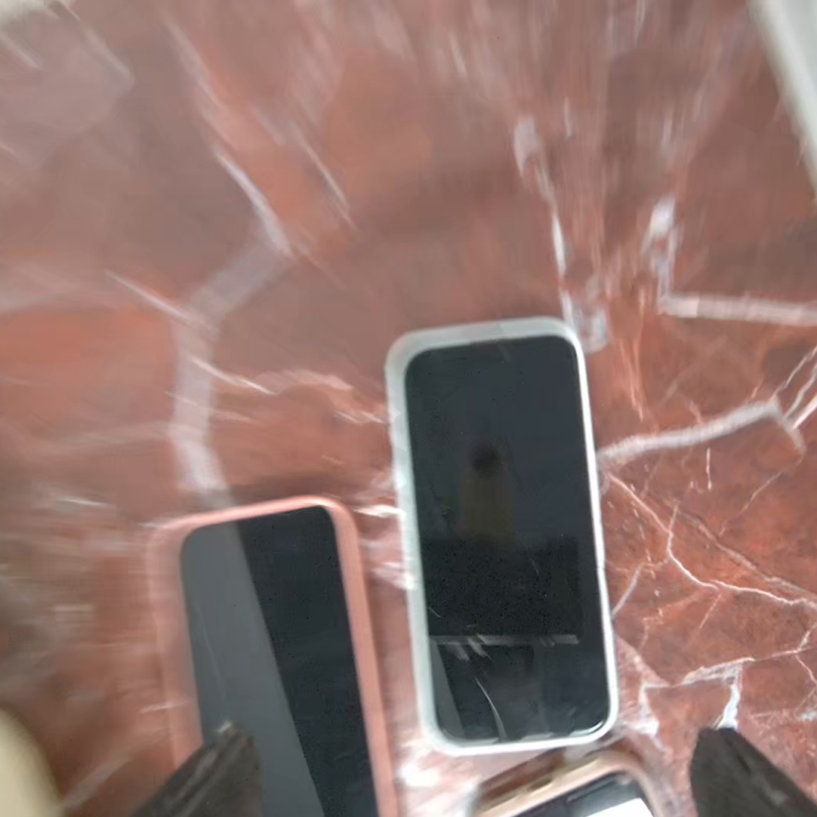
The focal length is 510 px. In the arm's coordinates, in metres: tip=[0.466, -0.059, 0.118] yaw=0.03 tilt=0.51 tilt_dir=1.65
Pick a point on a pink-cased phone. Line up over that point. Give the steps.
Pink-cased phone: pixel (166, 583)
Where the gripper would land: (485, 606)
Error right in the image ~ -0.130 m
Error up in the image ~ 0.006 m
Image right, in the arm's axes = (cos(yaw), sin(yaw)) = (cos(0.03), sin(0.03)) = (1.000, 0.030)
Image up, in the arm's axes = (-sin(yaw), cos(yaw)) = (-0.030, 1.000)
Move = error right * image right + error up * image up = -0.130 * (1.000, 0.030) + 0.006 * (-0.030, 1.000) = (-0.130, 0.002) m
Goal = tip + move = (0.466, -0.059) + (-0.130, 0.002) = (0.336, -0.057) m
Distance to move = sqrt((-0.130)**2 + 0.002**2) = 0.130 m
Lined up before moving (within 0.02 m)? 0.130 >= 0.02, so no
